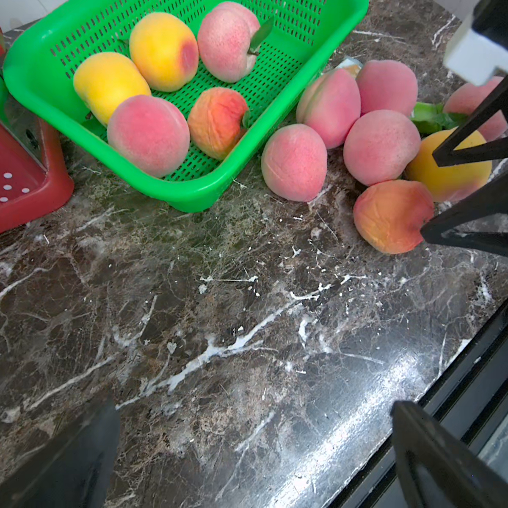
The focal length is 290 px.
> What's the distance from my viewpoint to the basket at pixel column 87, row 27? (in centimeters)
32.5 centimeters
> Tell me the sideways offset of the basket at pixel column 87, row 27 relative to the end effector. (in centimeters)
Left by 18.8 centimeters
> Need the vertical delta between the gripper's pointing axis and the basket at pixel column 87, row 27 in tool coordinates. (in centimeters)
Up by 15.6 centimeters
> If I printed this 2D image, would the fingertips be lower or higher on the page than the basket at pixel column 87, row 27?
Lower
